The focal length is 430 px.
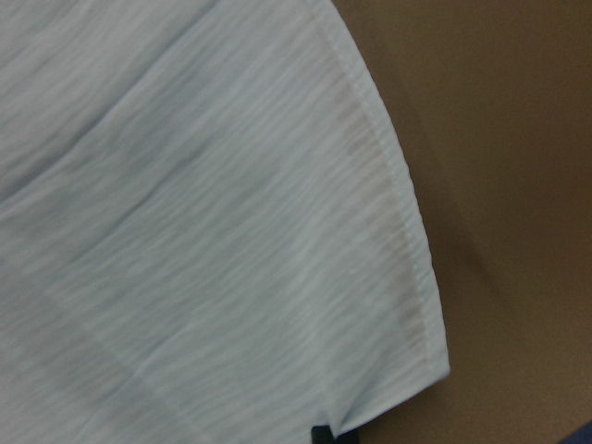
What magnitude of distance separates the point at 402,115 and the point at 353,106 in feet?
0.059

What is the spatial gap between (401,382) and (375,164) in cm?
7.8

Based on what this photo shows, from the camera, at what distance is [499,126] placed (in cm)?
15.4

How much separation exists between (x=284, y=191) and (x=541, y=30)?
109mm

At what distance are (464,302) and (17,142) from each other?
0.172 meters

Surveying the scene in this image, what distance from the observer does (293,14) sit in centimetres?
15.5

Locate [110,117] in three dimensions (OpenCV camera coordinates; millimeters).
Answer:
(-67, -37, 154)

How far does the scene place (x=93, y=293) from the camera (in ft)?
0.510

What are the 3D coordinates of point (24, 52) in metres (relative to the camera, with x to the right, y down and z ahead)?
(-0.099, -0.061, 0.155)

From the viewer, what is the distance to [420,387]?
0.152m

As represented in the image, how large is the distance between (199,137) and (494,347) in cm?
13.0

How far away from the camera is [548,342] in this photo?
154mm

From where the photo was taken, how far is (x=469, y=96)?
15.4 centimetres

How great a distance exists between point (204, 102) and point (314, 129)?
0.041 metres

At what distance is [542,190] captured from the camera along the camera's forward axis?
153 mm

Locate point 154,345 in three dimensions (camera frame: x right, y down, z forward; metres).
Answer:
(-0.052, 0.045, 0.156)

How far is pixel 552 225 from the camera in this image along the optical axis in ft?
0.503

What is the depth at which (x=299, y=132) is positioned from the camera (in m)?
0.154
